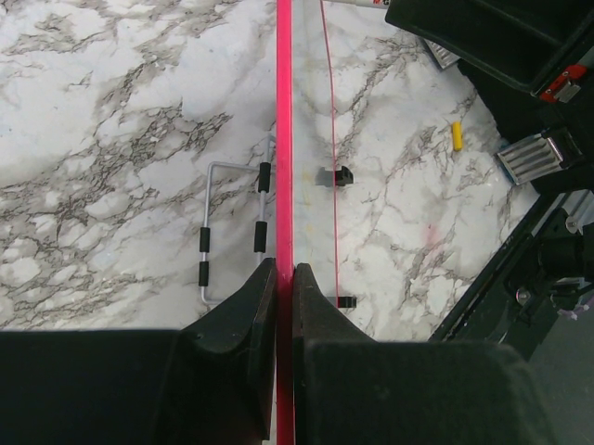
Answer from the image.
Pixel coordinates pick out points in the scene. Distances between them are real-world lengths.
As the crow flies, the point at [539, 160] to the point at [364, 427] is 631 mm.
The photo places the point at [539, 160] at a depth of 539 mm.
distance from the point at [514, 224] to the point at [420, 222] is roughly 189 mm
